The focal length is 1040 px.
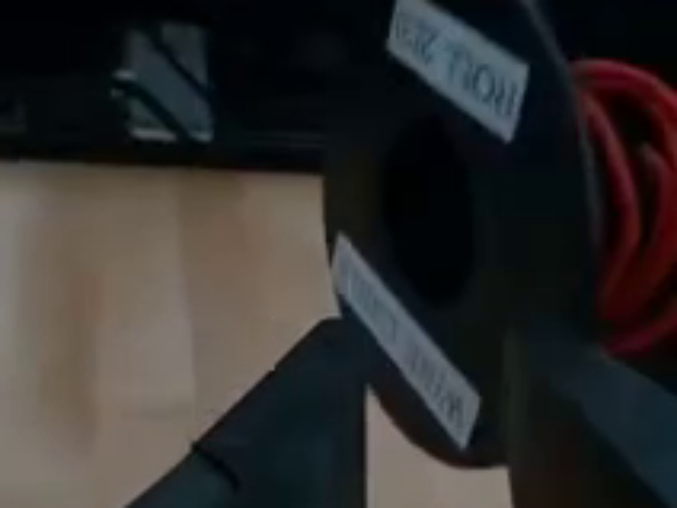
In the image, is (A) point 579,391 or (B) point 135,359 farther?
(B) point 135,359

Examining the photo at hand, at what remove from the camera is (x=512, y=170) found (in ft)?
0.41

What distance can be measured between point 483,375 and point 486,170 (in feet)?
0.08

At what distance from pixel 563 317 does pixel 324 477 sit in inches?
2.07

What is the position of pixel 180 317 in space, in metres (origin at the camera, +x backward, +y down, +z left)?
(-0.520, 0.031, 0.079)

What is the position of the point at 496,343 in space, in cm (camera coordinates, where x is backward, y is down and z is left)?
(-12.4, 1.0, -1.9)

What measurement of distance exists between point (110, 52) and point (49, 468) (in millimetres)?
253

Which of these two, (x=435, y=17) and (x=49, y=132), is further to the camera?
(x=49, y=132)

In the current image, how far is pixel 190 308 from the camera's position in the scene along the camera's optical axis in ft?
1.73

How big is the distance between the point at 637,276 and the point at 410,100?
0.04 metres

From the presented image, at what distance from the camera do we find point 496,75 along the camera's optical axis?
0.13 meters

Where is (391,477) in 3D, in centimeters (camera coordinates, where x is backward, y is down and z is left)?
(-44.5, 9.4, -2.2)

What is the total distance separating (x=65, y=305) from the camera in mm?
516

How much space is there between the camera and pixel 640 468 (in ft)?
0.23

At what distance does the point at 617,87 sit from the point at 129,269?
0.43m

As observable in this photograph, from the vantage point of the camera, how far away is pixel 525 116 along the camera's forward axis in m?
0.12

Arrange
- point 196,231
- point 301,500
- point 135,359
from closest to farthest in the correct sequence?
point 301,500 → point 135,359 → point 196,231

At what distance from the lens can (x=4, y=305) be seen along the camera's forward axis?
50.8 centimetres

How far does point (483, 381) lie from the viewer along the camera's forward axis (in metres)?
0.12

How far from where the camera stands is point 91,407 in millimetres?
454

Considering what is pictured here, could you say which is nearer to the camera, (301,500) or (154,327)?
(301,500)

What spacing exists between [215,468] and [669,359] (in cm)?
9.0

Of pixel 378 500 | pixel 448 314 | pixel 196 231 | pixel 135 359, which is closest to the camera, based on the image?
pixel 448 314
